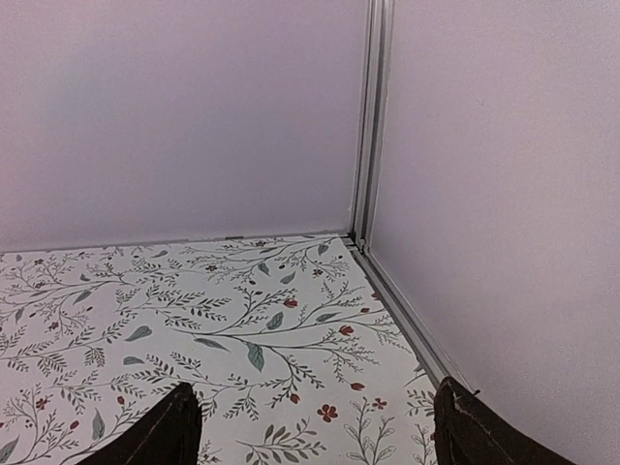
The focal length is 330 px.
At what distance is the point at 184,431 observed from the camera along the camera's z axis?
0.070 m

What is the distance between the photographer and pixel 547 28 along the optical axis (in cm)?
18.1

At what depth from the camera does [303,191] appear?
533 mm

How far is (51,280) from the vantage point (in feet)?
1.195

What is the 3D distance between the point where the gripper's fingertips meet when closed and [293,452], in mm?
164

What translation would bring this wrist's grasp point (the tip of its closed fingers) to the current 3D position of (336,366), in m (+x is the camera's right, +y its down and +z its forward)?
(0.022, 0.075, 0.199)

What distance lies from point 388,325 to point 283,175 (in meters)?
0.285

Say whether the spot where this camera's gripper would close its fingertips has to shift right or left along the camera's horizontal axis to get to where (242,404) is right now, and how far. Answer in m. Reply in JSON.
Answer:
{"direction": "left", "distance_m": 0.059}

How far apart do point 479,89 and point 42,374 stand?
20.41 inches

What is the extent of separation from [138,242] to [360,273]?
1.143ft

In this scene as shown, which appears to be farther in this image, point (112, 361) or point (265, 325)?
point (265, 325)

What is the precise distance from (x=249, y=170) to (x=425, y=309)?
0.325 m

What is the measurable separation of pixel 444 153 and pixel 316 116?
21.7 centimetres

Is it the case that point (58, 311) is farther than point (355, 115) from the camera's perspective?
No

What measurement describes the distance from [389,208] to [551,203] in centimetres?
29.3

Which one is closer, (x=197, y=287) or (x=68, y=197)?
(x=197, y=287)

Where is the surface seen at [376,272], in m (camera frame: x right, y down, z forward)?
(0.094, 0.061, 0.471)

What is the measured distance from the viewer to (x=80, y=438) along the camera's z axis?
0.186 m

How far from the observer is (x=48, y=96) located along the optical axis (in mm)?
361

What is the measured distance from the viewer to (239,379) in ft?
0.889

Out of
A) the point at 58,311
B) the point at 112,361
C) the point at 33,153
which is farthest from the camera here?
the point at 33,153

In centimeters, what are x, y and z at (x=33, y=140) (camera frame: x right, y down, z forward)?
(-43.9, -14.2, 37.9)

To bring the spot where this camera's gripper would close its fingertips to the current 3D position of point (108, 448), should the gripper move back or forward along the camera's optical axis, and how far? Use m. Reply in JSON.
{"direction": "back", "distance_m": 0.039}

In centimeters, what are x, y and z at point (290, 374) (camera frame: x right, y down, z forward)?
(-1.9, 13.0, 28.1)

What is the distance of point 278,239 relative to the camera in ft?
1.677

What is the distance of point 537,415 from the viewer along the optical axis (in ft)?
0.669

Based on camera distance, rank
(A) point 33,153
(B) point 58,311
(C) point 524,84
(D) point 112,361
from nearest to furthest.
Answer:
(C) point 524,84 < (D) point 112,361 < (B) point 58,311 < (A) point 33,153
